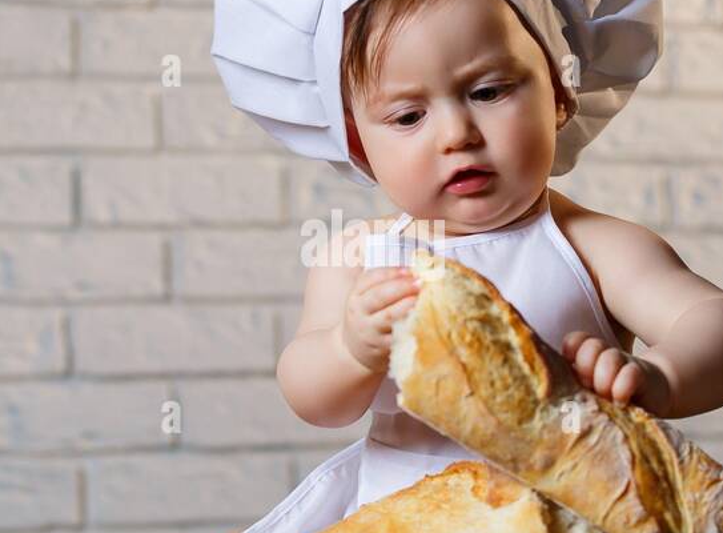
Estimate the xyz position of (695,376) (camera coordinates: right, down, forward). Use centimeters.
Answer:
(23, 8, 104)

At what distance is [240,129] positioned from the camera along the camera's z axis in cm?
218

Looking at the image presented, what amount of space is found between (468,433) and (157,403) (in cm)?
134

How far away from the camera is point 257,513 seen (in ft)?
7.04

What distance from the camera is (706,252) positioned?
7.67 feet

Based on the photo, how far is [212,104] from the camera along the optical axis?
2.18 metres

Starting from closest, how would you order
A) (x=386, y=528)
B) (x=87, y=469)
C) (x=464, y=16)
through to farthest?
(x=386, y=528) → (x=464, y=16) → (x=87, y=469)

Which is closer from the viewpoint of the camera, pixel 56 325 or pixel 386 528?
pixel 386 528

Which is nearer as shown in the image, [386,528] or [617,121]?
[386,528]

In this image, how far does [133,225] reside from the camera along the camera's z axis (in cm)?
214

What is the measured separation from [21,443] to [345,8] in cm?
112

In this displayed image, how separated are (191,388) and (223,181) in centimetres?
30

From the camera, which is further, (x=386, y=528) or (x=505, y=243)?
(x=505, y=243)

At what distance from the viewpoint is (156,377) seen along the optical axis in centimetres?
213

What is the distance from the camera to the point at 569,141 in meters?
1.42

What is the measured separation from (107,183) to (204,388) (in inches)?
12.8

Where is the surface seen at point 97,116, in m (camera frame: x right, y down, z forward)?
(-0.38, -0.21, 2.14)

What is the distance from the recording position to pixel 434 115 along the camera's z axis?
1130 millimetres

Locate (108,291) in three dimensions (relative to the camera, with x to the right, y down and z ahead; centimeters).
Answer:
(-36, 4, 213)

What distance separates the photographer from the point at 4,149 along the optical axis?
2117mm

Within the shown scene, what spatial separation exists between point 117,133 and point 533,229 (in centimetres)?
105

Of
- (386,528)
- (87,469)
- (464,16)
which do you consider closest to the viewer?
(386,528)

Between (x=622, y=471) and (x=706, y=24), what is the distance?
1.69 metres
